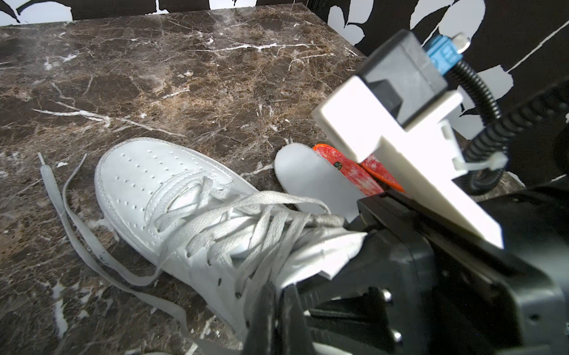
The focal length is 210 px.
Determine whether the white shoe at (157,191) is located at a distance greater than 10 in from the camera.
No
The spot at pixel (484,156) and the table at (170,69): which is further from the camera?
The table at (170,69)
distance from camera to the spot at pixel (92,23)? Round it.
13 in
